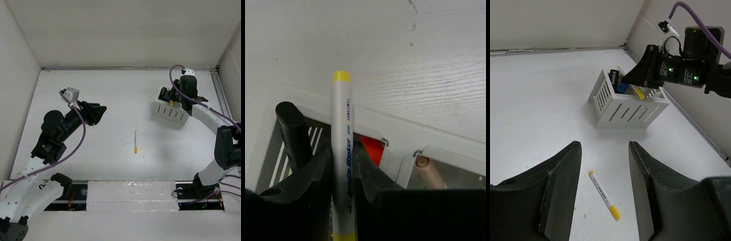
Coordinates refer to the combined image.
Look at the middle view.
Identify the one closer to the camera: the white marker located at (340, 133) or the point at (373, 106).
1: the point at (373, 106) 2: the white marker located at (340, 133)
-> 2
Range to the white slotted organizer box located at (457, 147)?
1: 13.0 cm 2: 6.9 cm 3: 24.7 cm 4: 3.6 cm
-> 1
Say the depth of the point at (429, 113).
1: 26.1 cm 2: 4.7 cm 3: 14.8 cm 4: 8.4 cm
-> 1
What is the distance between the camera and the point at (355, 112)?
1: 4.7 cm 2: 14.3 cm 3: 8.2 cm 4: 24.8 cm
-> 2
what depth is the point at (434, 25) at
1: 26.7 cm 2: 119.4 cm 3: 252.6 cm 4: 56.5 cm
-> 1
